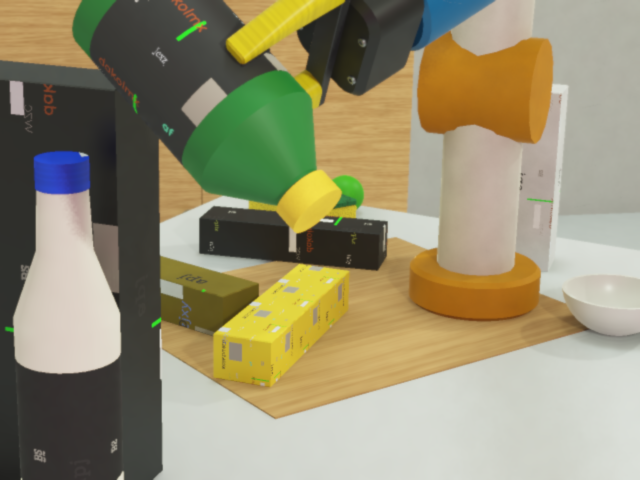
Prompt: Tell me which of the box @ x=291, y=247 and the bottle @ x=211, y=101 sits nearer to the lens. Reply in plain English.
Response: Comparing the box @ x=291, y=247 with the bottle @ x=211, y=101, the nearer to the camera is the bottle.

Prompt: depth from camera for the surface at x=511, y=181
Use cm. Reply in plain English.
Response: In camera coordinates, the surface at x=511, y=181 has a depth of 116.1 centimetres.

Prompt: Tell me: the surface at x=354, y=80 or the surface at x=164, y=279, which is nearer the camera? Reply in plain English.
Response: From the camera's viewpoint, the closer of the surface at x=354, y=80 and the surface at x=164, y=279 is the surface at x=354, y=80.

Prompt: Estimate the camera's range to the surface at x=449, y=147. Use cm. Reply in plain English.
Response: In this image, the depth of the surface at x=449, y=147 is roughly 116.1 centimetres.

Prompt: How far from the bottle @ x=211, y=101 is the surface at x=511, y=181? Use cm. Reply in plain English.
Response: The estimated distance from the bottle @ x=211, y=101 to the surface at x=511, y=181 is 57.3 centimetres.

Prompt: Tell me the distance between the camera and the surface at x=587, y=101. Use cm. Reply in plain English.
Response: Relative to the camera, the surface at x=587, y=101 sits at a depth of 478.3 centimetres.

